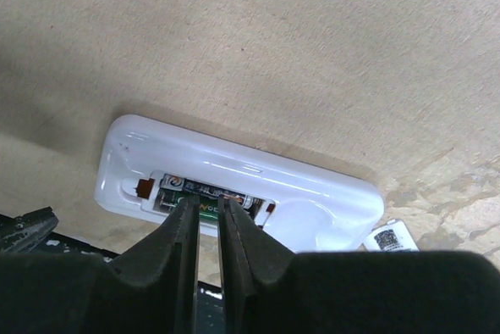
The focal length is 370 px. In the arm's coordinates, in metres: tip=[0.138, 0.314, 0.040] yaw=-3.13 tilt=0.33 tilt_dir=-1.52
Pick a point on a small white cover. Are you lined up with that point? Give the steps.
Small white cover: pixel (390, 236)
Where the gripper would land: (209, 186)
Offset right in the picture ≈ 0.097 m
Offset up in the picture ≈ -0.048 m
Picture right, in the arm's axes = (cos(yaw), sin(yaw)) = (cos(-3.13), sin(-3.13)) = (-1.000, -0.012)
Picture up, in the arm's axes = (-sin(yaw), cos(yaw)) = (0.012, -1.000)
Move = offset right × picture right + offset up × picture up = 0.097 × (-1.000, -0.012) + (-0.048) × (0.012, -1.000) = (-0.098, 0.047) m
Goal = tip + move = (0.138, 0.314) + (-0.098, 0.047) = (0.040, 0.361) m
Distance to move = √((-0.098)² + 0.047²) = 0.109 m
Lined up (within 0.02 m)? 0.109 ≥ 0.02, so no
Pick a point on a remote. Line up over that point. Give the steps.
Remote: pixel (187, 152)
Where the gripper would land: (209, 186)
Offset right in the picture ≈ -0.009 m
Offset up in the picture ≈ 0.017 m
Picture right, in the arm's axes = (cos(yaw), sin(yaw)) = (cos(-3.13), sin(-3.13)) = (-1.000, -0.012)
Picture up, in the arm's axes = (-sin(yaw), cos(yaw)) = (0.012, -1.000)
Move = offset right × picture right + offset up × picture up = -0.009 × (-1.000, -0.012) + 0.017 × (0.012, -1.000) = (0.009, -0.017) m
Goal = tip + move = (0.138, 0.314) + (0.009, -0.017) = (0.147, 0.297) m
Distance to move = √(0.009² + (-0.017)²) = 0.019 m
Lined up to begin with (within 0.02 m)? 0.019 < 0.02, so yes
